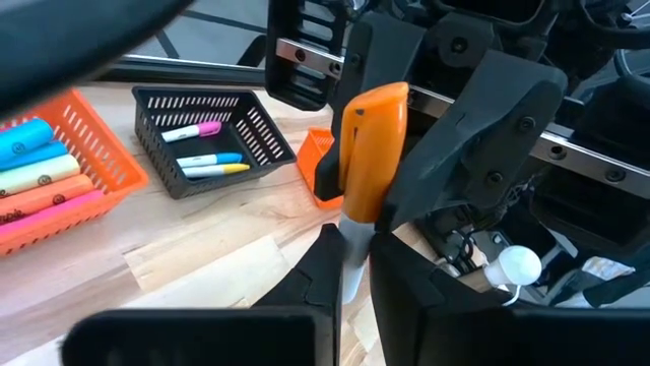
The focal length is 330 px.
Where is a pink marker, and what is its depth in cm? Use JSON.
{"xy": [206, 128], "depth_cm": 38.9}
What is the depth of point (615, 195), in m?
0.134
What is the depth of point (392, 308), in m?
0.077
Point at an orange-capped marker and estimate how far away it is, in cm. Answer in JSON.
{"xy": [373, 126], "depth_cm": 7.9}
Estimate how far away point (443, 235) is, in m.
0.605
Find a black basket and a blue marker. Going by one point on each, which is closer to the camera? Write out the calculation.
Black basket: at (173, 108), depth ≈ 34.8 cm
Blue marker: at (226, 158), depth ≈ 38.3 cm
Comparison: 34.8 < 38.3
Closer to the camera: black basket
